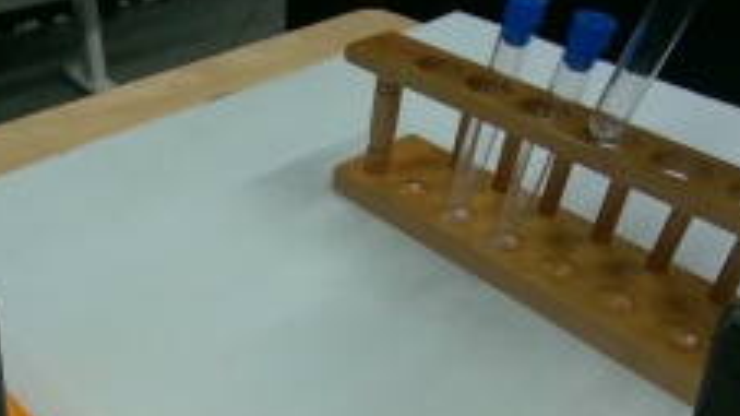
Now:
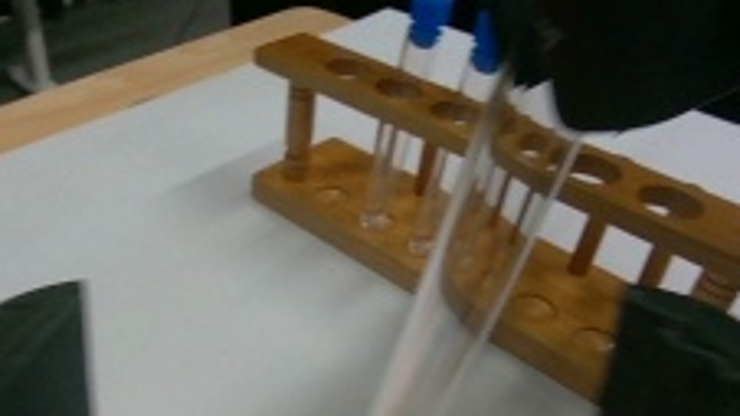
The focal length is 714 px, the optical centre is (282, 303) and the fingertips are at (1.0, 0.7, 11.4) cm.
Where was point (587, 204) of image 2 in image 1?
[675, 198]
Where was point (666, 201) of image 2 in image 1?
out of view
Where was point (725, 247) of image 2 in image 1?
out of view
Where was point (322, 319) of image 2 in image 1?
[404, 307]
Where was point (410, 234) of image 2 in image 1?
[491, 227]
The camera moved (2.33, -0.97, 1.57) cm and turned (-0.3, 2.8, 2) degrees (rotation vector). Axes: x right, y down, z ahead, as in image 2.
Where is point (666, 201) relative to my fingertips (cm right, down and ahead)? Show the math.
In image 1: out of view, so can't triangulate
Depth by eye: about 25.8 cm
Right of the camera = (x - centre x) * depth / focal length = (666 - 282) * 25.8 / 714 = 13.9 cm
Down from the camera = (y - centre y) * depth / focal length = (201 - 303) * 25.8 / 714 = -3.7 cm
From the fingertips = (right, down, depth) - fingertips = (13.9, -3.7, 25.8) - (1.0, 0.7, 11.4) = (12.9, -4.4, 14.4) cm
Would closing now pinch that exact spot? no
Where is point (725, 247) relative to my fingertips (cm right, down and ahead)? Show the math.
In image 1: out of view, so can't triangulate
Depth by eye: about 23.1 cm
Right of the camera: about 14.5 cm
Down from the camera: about -1.8 cm
From the fingertips = (right, down, depth) - fingertips = (14.5, -1.8, 23.1) - (1.0, 0.7, 11.4) = (13.5, -2.5, 11.7) cm
Would closing now pinch that exact spot? no
